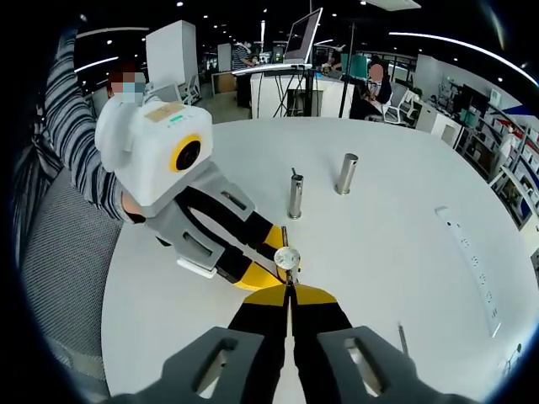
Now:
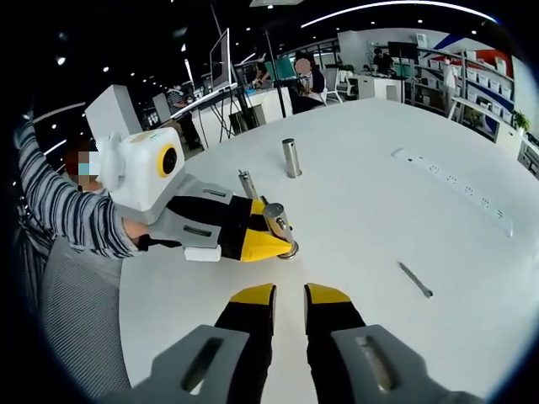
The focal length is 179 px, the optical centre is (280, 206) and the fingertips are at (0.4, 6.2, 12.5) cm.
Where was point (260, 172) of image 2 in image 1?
[310, 174]
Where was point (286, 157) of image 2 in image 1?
[343, 171]
